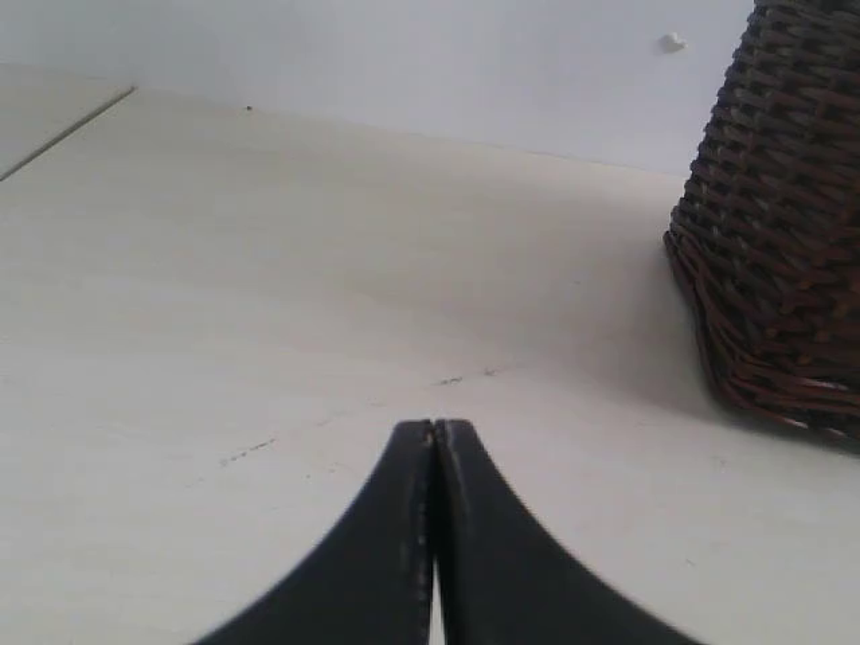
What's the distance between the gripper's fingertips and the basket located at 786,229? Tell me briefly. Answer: The basket located at 786,229 lies roughly 31.9 centimeters from the fingertips.
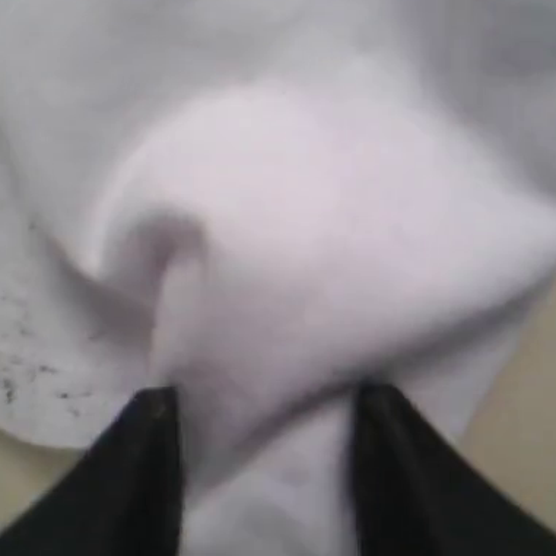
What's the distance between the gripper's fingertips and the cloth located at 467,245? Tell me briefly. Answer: The cloth located at 467,245 lies roughly 4.5 centimeters from the fingertips.
